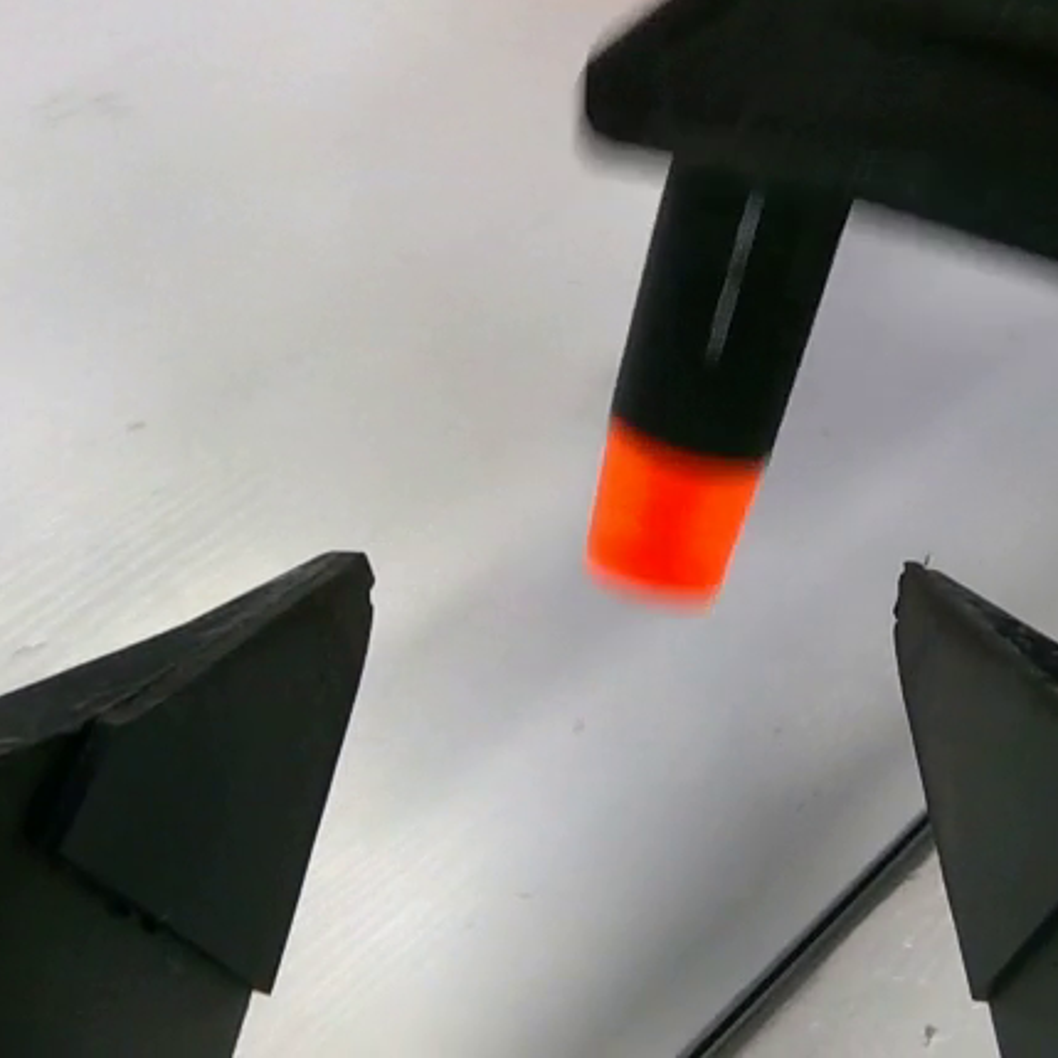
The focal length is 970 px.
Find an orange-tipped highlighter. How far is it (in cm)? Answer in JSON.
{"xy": [741, 257], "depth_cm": 14.1}
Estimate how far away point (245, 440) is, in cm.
32.5
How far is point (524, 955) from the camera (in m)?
0.321
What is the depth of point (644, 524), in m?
0.167
